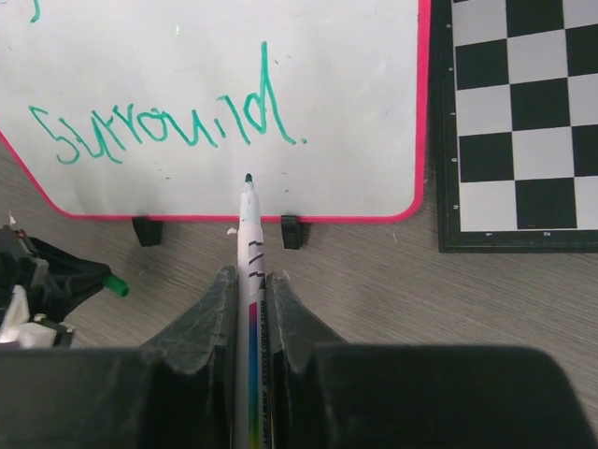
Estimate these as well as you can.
- depth at the black-and-white checkered board at (562,122) (centimetres): 29.7
- farther target (the white marker at (249,234), pixel (85,237)): pixel (85,237)
- pixel (155,152) depth estimate (centimetres): 31.1
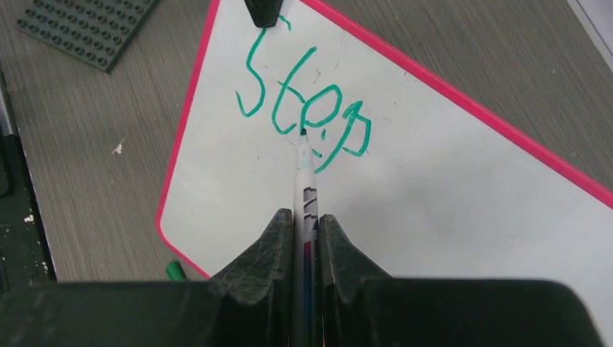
- depth at the white marker at (305,183) (centimetres): 15.2
- farther target (pixel (449,143), the grey studded plate at (92,21)): grey studded plate at (92,21)
- pixel (78,151) depth estimate (centimetres): 41.0
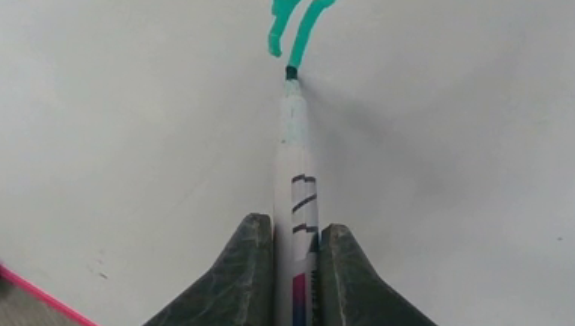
- depth at the white marker at (293,151) (centimetres): 15.5
- pixel (458,104) depth estimate (centimetres): 17.5
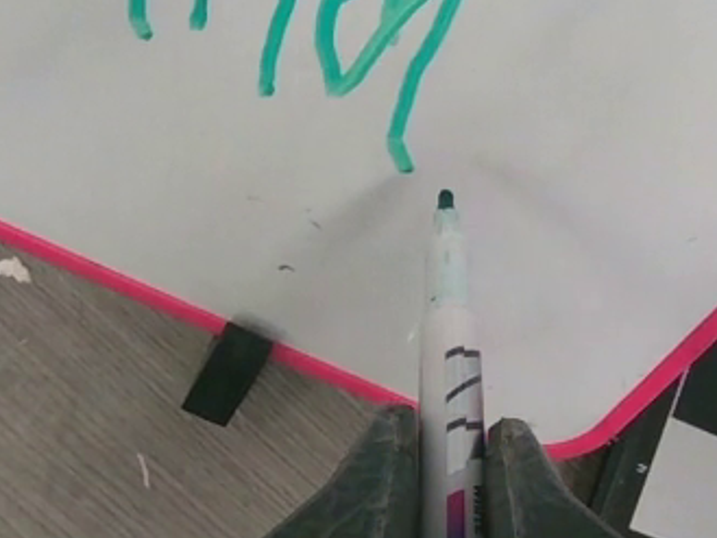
- depth at pixel (504,430) (centimetres): 13.1
- pixel (700,251) depth estimate (centimetres): 20.5
